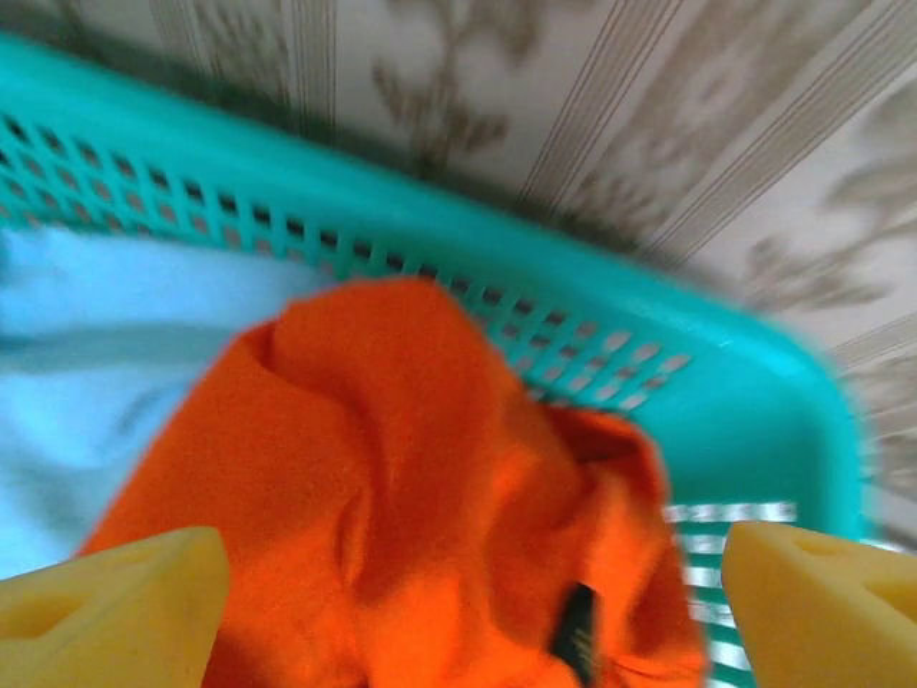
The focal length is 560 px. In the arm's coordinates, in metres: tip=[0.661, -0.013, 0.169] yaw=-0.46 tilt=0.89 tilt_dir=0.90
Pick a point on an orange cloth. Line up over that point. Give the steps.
Orange cloth: at (409, 515)
Going straight down, the gripper lands at: (445, 557)
Gap right in the image ≈ -0.007 m
Gap up in the image ≈ 0.009 m
Image right, in the arm's axes = (cos(yaw), sin(yaw)) = (cos(-0.46), sin(-0.46)) = (0.896, -0.444)
Image up, in the arm's axes = (-sin(yaw), cos(yaw)) = (0.444, 0.896)
Move = gap right × image right + gap up × image up = -0.007 × (0.896, -0.444) + 0.009 × (0.444, 0.896) = (-0.002, 0.011) m
Goal = tip + move = (0.661, -0.013) + (-0.002, 0.011) = (0.659, -0.002) m
Length of the move = √((-0.002)² + 0.011²) = 0.011 m
Lined up before the move (within 0.02 m)? 0.011 < 0.02, so yes
